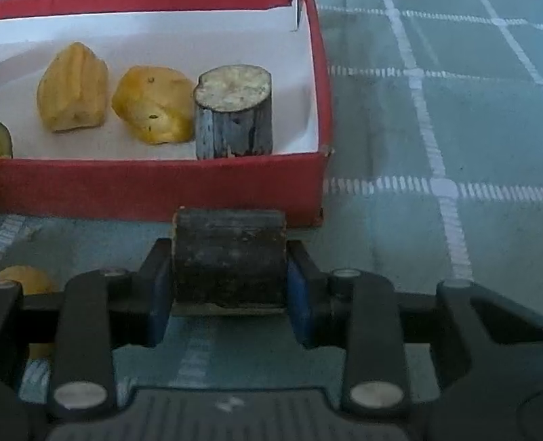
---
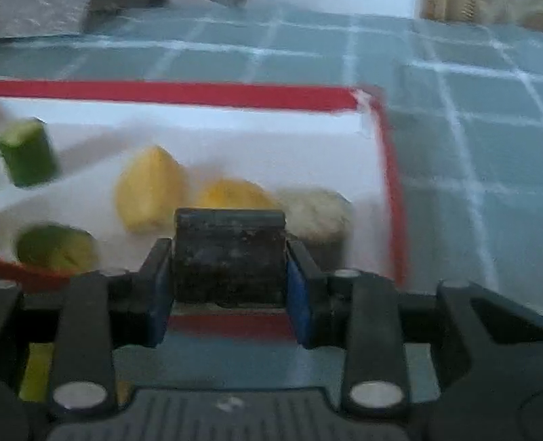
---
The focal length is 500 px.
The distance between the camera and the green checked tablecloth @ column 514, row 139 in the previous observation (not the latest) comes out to 10 inches.
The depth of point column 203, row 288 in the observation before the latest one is 5 inches.
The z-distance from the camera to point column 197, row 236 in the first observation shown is 5 inches.
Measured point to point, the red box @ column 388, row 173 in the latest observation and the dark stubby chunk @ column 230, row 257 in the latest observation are 6 inches apart.
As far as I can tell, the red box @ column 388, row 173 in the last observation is 10 inches from the camera.
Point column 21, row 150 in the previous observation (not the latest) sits 9 inches from the camera.
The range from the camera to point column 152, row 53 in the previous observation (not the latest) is 12 inches.
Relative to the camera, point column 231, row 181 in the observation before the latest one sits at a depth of 7 inches.
